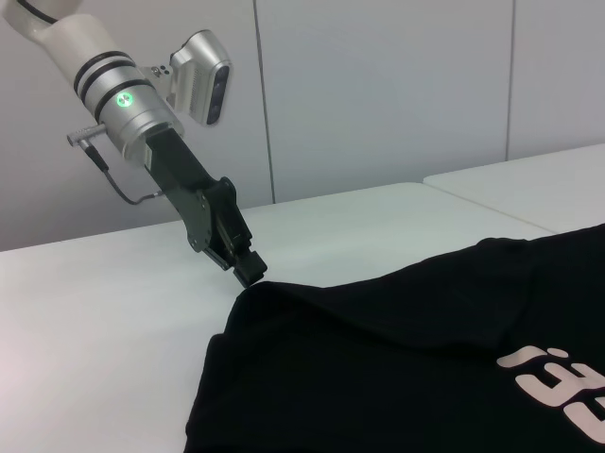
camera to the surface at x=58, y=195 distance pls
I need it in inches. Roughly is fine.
31in.
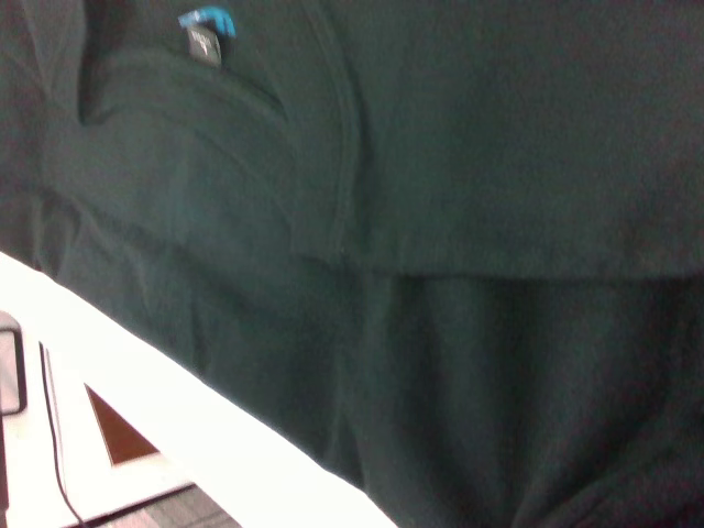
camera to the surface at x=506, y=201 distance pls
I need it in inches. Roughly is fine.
9in.
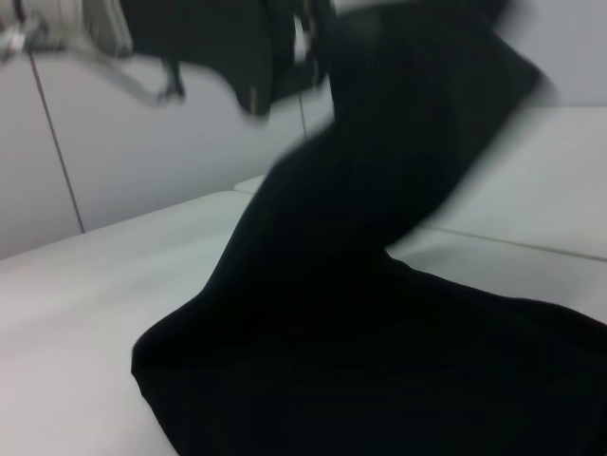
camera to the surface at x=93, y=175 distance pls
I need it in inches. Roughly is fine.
33in.
